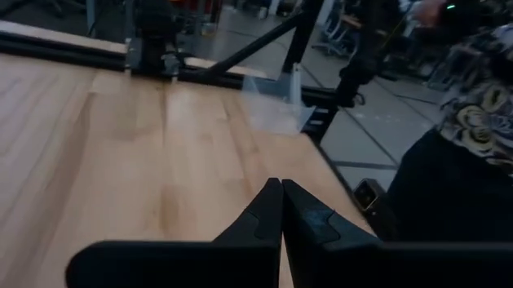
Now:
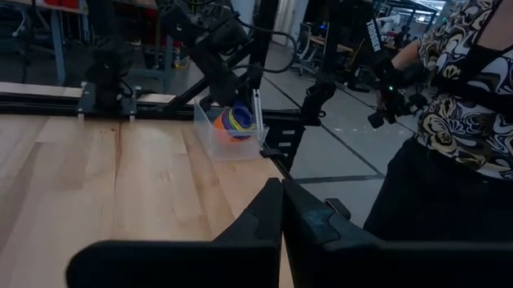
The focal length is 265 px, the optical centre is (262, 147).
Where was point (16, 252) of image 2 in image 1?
[84, 190]
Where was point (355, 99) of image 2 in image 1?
[380, 87]
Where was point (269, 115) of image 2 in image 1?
[306, 91]
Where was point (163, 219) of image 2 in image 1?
[208, 178]
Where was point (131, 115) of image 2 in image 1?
[174, 76]
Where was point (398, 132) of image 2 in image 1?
[420, 124]
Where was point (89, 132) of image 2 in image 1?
[135, 88]
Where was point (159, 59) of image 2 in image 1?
[186, 25]
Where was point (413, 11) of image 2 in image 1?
out of view
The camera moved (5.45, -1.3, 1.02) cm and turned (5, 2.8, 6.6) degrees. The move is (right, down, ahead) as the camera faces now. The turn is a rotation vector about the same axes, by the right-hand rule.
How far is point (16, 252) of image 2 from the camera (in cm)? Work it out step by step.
Match in image 1: (84, 190)
Lens distortion: small
Without the rotation = (84, 190) rotated by (-5, -2.8, -6.6) degrees = (68, 238)
Parallax in x = 68 - 16 = 52 px
Pixels from centre = 68 - 262 = -194 px
Depth = (focal length * move right - pixels from centre * move ahead) / parallax = (265 * 5.45 - (-194) * 1.02) / 52 = (1444.25 - (-197.88)) / 52 = 1642.13 / 52 = 31.6 cm
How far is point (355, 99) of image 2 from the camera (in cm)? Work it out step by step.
Match in image 1: (380, 87)
Lens distortion: small
Without the rotation = (380, 87) rotated by (-5, -2.8, -6.6) degrees = (357, 100)
Parallax in x = 357 - 355 = 2 px, too small to triangulate
Depth by eye ~ 489.5 cm
